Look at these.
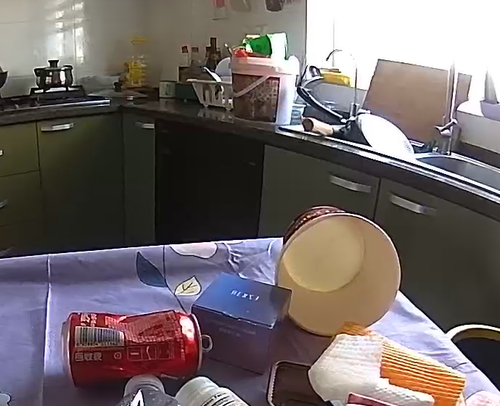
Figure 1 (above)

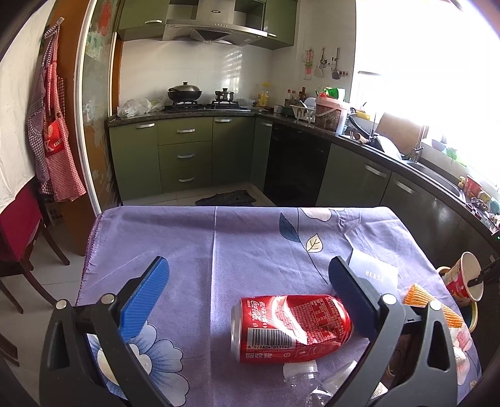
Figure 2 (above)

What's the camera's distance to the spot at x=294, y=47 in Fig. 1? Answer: 1.89 metres.
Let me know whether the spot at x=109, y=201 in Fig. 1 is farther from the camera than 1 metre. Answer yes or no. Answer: Yes.
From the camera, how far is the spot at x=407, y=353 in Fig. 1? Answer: 0.39 metres.
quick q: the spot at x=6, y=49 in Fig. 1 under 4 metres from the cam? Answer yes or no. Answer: Yes.
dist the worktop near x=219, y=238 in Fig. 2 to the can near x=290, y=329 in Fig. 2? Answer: 0.19 metres.
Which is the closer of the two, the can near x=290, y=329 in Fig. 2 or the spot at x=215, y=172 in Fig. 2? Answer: The can near x=290, y=329 in Fig. 2.
